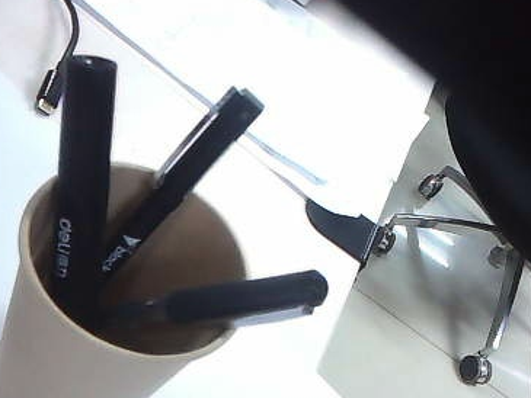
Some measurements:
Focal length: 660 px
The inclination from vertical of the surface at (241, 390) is 89 degrees.
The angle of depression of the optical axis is 39 degrees.
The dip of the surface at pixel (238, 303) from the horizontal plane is 60 degrees.
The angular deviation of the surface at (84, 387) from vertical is 7 degrees.
